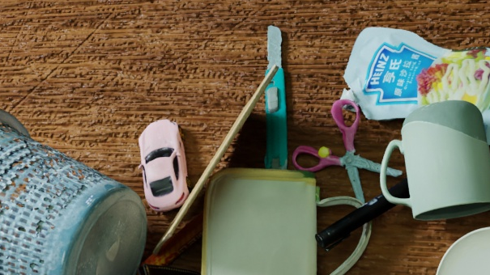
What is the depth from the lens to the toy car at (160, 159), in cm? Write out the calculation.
Edge pixels: (156, 120), (169, 210)
Actual size across the view ~ 10.9 cm
Apparent size = sqrt((169 - 156)**2 + (210 - 120)**2) = 91 px
Focal length ~ 740 px
Distance = focal length * actual size / apparent size = 740 * 10.9 / 91 = 88.6 cm
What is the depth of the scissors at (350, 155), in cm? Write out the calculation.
Edge pixels: (343, 94), (304, 170)
Actual size across the view ~ 9.5 cm
Apparent size = sqrt((343 - 304)**2 + (170 - 94)**2) = 85 px
Distance = focal length * actual size / apparent size = 740 * 9.5 / 85 = 82.7 cm
